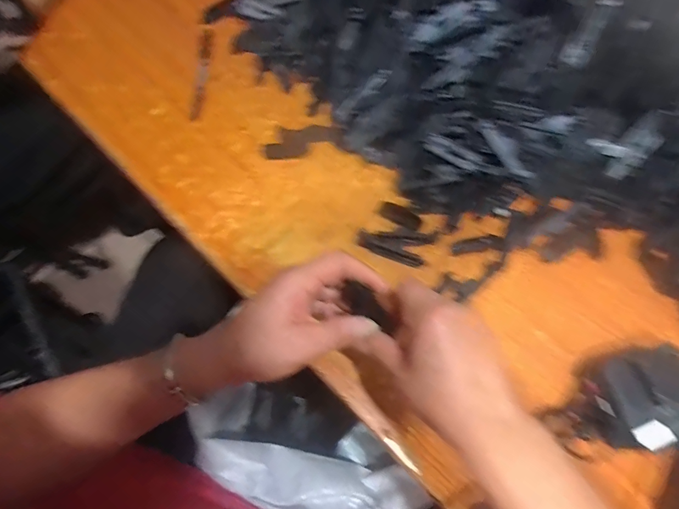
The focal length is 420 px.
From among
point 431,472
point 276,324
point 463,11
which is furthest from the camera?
point 463,11

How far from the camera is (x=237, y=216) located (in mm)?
440

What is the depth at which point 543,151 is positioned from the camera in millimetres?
451

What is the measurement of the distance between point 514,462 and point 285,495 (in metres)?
0.269

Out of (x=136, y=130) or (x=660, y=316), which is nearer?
(x=660, y=316)

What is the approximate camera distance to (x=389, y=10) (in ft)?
1.598

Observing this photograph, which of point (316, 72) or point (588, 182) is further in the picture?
point (316, 72)

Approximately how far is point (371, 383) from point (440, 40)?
37.3 centimetres

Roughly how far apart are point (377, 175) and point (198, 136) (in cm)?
21.1

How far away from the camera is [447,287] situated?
1.360 ft

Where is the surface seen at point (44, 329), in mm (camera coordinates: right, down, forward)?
(-597, 153, 841)

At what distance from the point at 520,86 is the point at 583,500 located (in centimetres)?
39.4

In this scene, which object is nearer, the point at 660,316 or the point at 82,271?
the point at 660,316

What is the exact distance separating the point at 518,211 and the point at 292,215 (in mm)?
243

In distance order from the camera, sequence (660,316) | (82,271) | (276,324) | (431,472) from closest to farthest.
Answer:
(276,324) → (431,472) → (660,316) → (82,271)

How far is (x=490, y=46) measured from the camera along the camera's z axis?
1.470 ft

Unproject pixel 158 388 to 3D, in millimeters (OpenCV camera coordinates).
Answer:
(-130, 97, 300)

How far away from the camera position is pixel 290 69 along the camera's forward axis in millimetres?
516

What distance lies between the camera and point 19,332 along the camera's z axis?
0.811 meters

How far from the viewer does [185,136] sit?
18.91 inches

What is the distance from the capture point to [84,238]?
0.946 meters

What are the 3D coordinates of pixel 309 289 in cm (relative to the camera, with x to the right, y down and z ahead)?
(-2.2, 2.5, 30.1)

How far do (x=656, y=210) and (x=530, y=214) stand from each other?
0.132 meters
